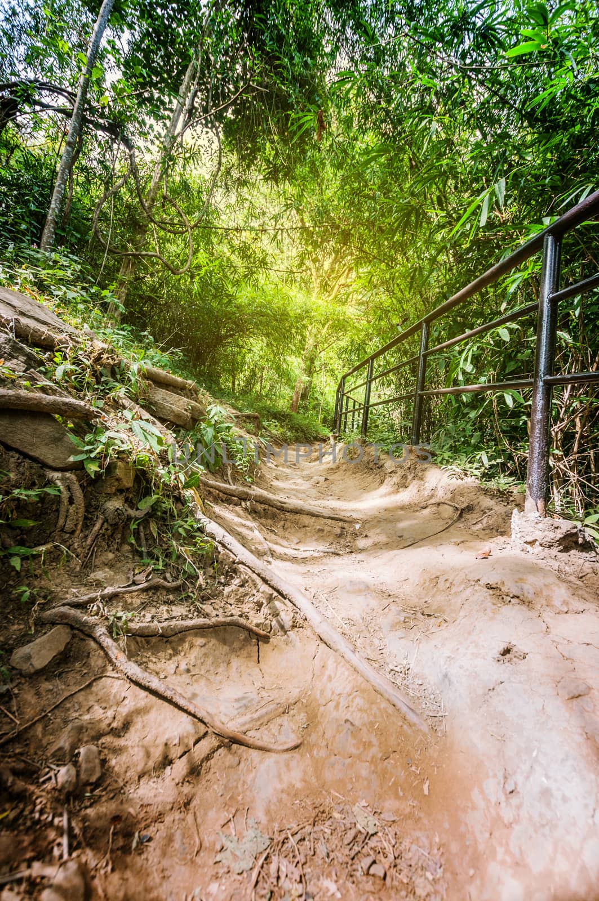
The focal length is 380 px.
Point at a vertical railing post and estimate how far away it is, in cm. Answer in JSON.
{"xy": [540, 386], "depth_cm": 138.6}
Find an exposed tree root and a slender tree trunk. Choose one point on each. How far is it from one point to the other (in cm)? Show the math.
Exposed tree root: pixel (151, 679), depth ≈ 98.4 cm
Slender tree trunk: pixel (156, 180), depth ≈ 402.7 cm
Difference in the image plane ≈ 359.2 cm
Depth difference = 402.7 - 98.4 = 304.3 cm
Total distance = √(difference in the image plane² + depth difference²) = √(359.2² + 304.3²) = 470.8 cm
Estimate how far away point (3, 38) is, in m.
3.58
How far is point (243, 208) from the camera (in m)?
4.92
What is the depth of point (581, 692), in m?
0.89
